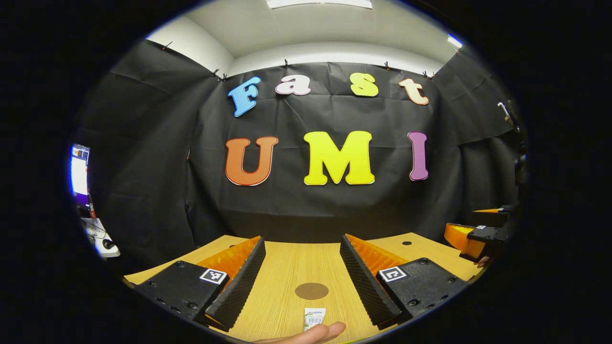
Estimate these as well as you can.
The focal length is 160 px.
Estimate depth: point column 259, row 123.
776 mm
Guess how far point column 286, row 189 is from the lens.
714 mm
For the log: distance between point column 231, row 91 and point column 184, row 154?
569 mm
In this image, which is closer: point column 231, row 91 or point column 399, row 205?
point column 399, row 205
